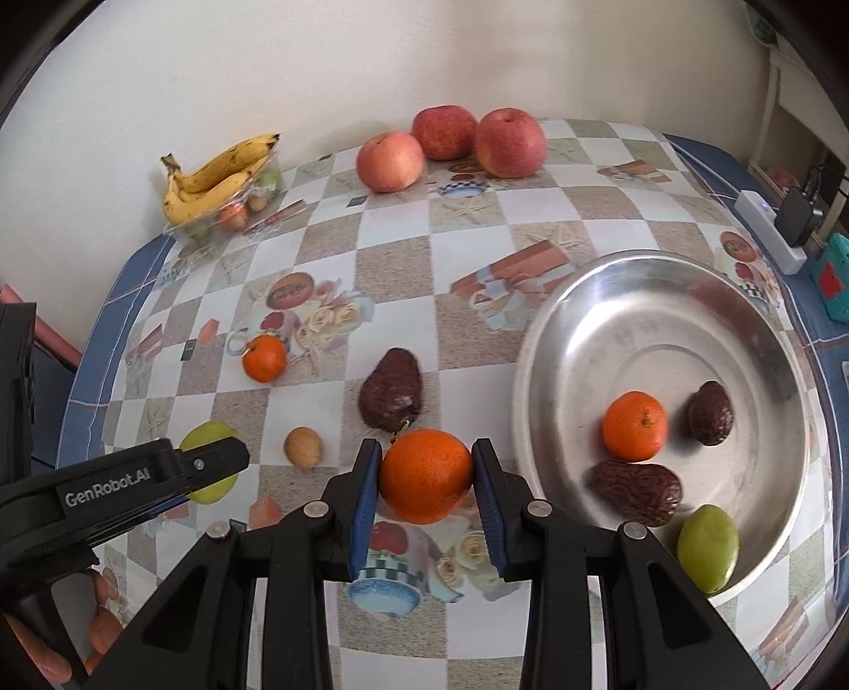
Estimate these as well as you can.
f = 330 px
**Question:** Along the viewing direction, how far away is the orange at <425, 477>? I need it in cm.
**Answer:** 10.4 centimeters.

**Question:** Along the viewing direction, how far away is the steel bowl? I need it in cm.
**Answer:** 18.9 centimeters.

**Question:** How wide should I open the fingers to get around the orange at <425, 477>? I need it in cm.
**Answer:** 3.4 centimeters

